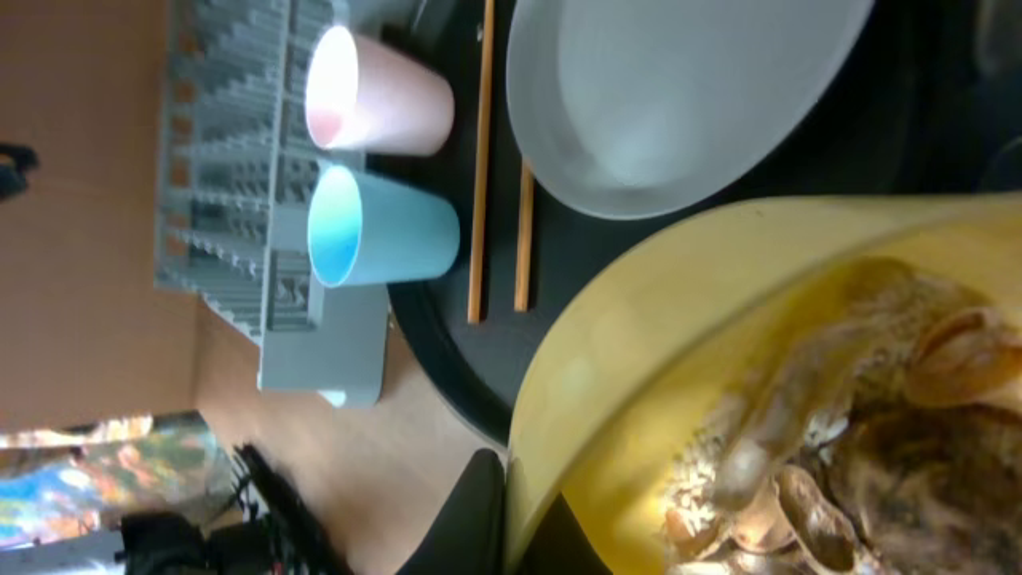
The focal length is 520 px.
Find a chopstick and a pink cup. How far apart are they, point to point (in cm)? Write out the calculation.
Chopstick: pixel (476, 257), depth ≈ 34.6 cm
Pink cup: pixel (377, 98), depth ≈ 32.0 cm
Gap across the image ≈ 11.4 cm
Depth gap = 34.6 - 32.0 = 2.6 cm
Straight-line distance = √(gap across the image² + depth gap²) = √(11.4² + 2.6²) = 11.7 cm
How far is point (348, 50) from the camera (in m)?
0.33
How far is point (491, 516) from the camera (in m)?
0.07
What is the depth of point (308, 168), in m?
0.39
